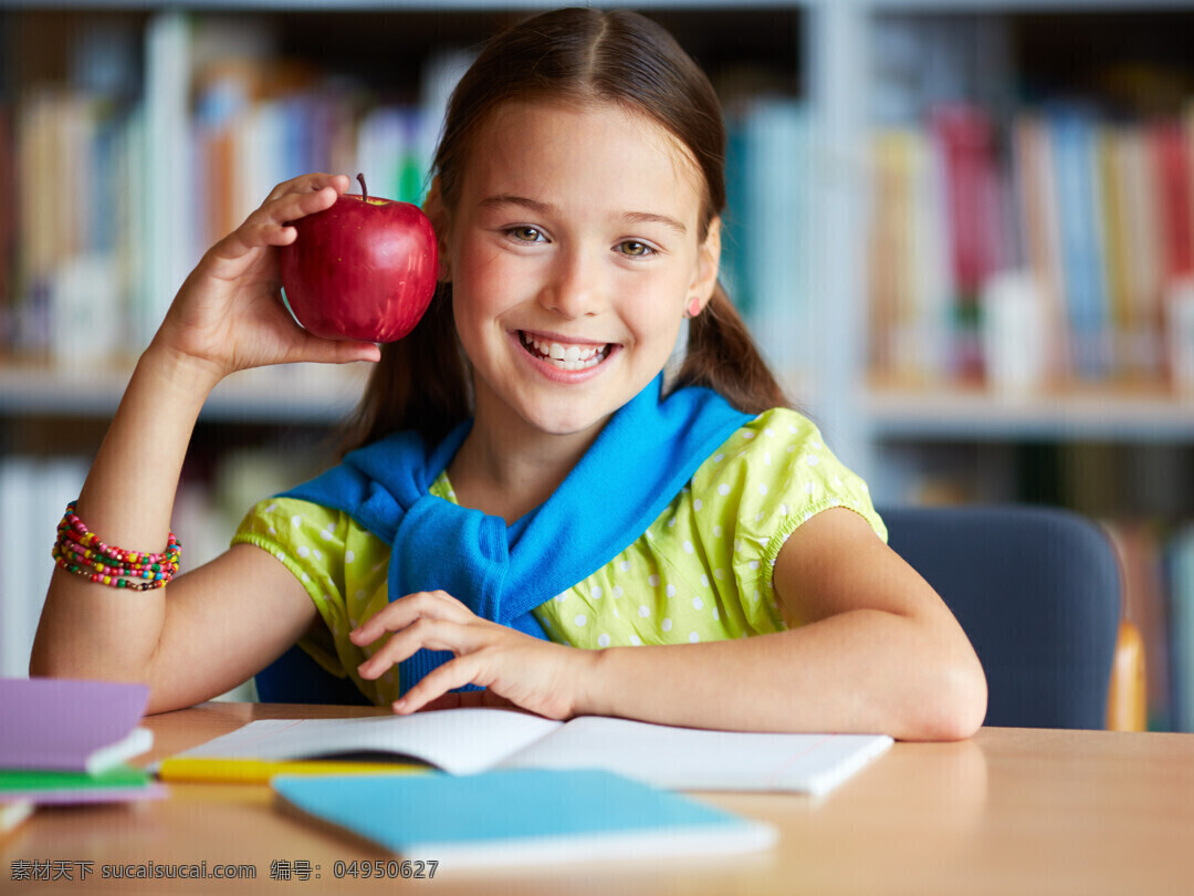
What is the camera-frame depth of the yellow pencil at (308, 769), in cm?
109.0
